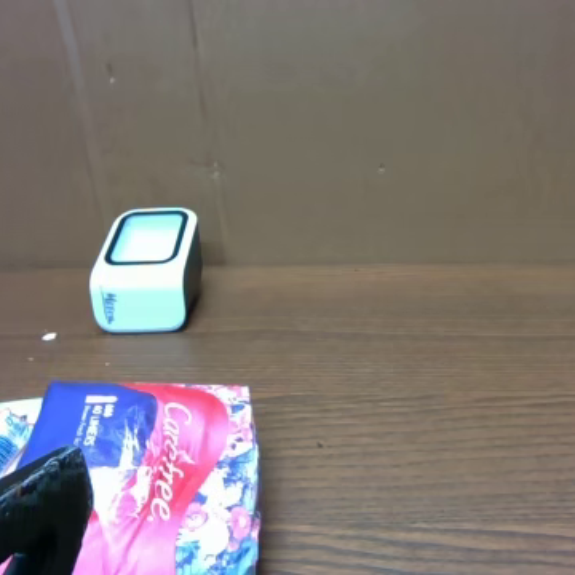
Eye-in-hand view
The package near (x=162, y=436) within 100 mm of the fingers' ends?
Nope

